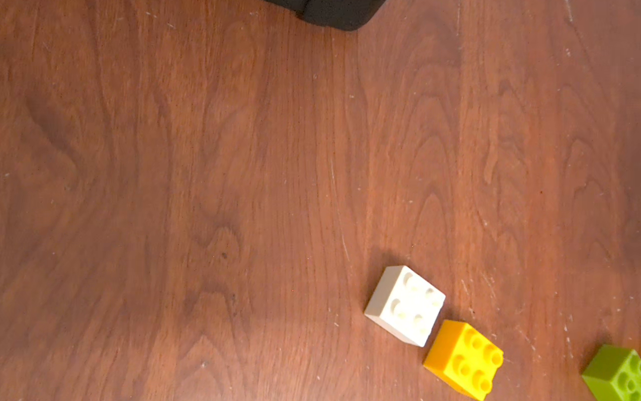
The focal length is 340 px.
- Depth estimate for pixel <426, 121>, please. Measure in cm.
- Around 23.7 centimetres
- hey which is further back, pixel <443, 16> or pixel <368, 386>
- Pixel <443, 16>
- Report the depth value at pixel <296, 326>. Measure in cm.
- Around 18.2 centimetres
- depth check: pixel <577, 321> vs pixel <220, 284>, which is farther
- Pixel <577, 321>
- distance from camera to pixel <108, 96>? Measure in cm.
- Around 16.9 centimetres
- What distance separates pixel <368, 386> from pixel <296, 326>? Measure in cm.
- Around 5.5 centimetres
- Report the point-to-point distance between pixel <426, 121> and pixel <577, 321>. Measure in cm.
- Around 17.2 centimetres
